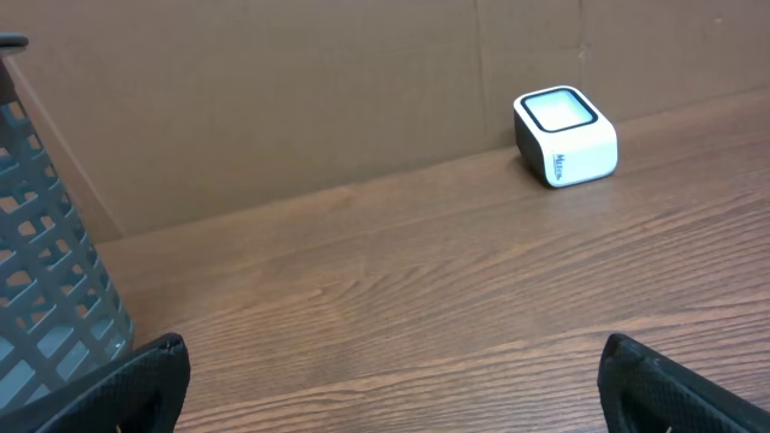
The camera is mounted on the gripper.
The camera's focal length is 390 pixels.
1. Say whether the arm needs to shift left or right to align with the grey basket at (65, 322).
left
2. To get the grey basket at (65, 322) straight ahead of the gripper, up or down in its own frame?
down
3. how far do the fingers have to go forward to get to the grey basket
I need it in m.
0.14 m
